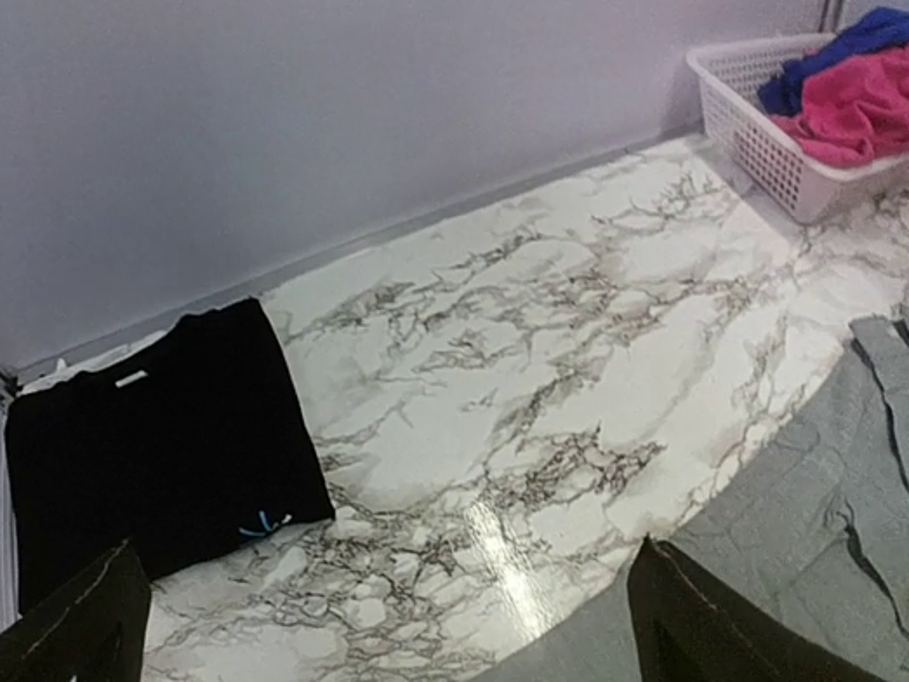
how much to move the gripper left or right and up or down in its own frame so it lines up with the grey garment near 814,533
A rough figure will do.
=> Move the gripper 12in right and 8in down.
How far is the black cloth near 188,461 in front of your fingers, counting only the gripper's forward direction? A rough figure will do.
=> Still 11in.
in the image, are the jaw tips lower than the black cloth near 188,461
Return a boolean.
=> True.
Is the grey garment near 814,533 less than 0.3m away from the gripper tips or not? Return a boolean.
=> False
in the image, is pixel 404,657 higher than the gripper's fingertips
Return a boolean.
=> False.
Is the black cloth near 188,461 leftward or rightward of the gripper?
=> Left!
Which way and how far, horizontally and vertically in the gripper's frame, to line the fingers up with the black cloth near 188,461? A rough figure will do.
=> You'd move 6in left and 9in down.
